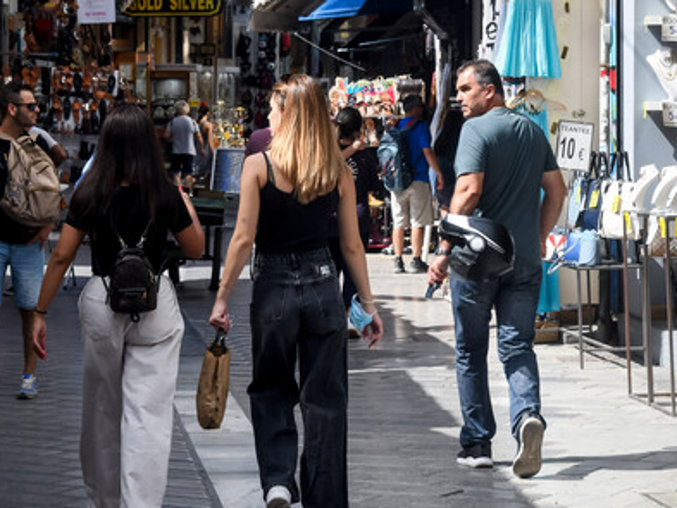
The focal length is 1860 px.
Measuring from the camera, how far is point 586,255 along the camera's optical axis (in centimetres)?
1191

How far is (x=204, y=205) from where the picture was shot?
17.8 meters

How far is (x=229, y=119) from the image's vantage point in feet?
125

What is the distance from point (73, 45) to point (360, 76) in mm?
12134

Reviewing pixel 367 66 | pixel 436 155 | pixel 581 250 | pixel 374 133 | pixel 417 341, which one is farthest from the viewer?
pixel 367 66

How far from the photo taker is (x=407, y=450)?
932 cm

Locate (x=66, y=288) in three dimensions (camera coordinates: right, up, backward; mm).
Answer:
(-2703, -343, -18381)

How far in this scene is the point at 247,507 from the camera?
789cm

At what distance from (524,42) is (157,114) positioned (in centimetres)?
2149

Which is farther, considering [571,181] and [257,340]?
[571,181]

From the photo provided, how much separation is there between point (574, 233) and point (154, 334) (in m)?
5.45

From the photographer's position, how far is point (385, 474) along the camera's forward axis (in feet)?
28.4

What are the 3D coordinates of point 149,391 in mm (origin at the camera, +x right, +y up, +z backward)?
(-727, -529, -7114)

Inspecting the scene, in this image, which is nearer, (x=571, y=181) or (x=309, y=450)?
(x=309, y=450)

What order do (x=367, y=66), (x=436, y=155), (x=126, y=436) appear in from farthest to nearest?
(x=367, y=66)
(x=436, y=155)
(x=126, y=436)

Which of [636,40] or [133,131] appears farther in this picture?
[636,40]

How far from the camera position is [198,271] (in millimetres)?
20753

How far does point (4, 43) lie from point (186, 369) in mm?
13184

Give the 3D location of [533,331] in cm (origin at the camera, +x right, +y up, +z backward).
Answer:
(93, -37, -889)

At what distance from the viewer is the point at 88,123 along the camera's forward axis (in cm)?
2847

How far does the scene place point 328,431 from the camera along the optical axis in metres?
7.24

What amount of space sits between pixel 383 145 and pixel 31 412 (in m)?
10.2

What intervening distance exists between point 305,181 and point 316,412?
2.95ft
